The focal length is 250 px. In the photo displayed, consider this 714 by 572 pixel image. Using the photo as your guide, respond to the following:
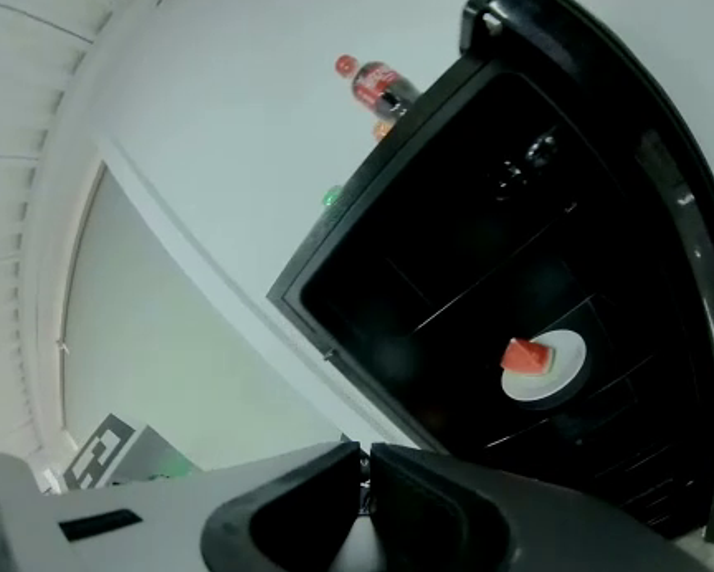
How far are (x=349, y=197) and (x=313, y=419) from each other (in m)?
0.82

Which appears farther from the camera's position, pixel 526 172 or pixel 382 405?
pixel 382 405

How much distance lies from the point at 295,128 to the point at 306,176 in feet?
0.43

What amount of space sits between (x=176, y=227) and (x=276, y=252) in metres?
0.42

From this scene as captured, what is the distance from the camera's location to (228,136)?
643 mm

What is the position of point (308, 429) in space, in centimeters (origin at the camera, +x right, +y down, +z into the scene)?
(-18.9, 52.8, 83.1)

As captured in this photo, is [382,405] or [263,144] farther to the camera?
[263,144]

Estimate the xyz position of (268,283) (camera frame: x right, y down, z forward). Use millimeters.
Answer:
(-251, -10, 696)

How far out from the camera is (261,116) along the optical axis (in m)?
0.60

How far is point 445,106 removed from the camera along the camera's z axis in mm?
181

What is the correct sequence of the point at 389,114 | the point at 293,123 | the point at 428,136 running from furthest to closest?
1. the point at 293,123
2. the point at 389,114
3. the point at 428,136

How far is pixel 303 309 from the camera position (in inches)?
11.56

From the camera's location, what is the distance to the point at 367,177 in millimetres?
224

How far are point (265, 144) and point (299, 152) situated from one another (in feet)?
0.36

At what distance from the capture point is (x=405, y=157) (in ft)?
0.68

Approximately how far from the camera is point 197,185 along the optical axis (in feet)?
2.30

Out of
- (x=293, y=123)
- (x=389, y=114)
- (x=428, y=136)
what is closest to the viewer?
(x=428, y=136)

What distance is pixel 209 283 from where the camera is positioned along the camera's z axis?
2.475 ft

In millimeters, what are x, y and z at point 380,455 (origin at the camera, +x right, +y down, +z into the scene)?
(9, 67, 86)

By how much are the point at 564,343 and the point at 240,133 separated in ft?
2.95

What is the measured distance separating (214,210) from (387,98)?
634 millimetres

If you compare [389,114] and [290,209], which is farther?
[290,209]

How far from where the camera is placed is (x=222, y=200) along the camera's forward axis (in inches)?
26.99
